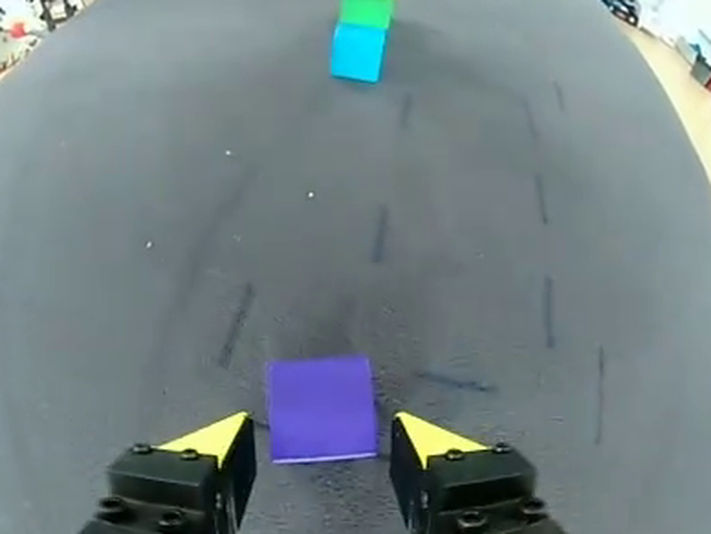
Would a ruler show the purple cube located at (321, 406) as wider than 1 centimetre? yes
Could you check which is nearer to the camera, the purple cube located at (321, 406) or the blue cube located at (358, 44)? the purple cube
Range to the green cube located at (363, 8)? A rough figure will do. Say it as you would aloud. eighteen centimetres
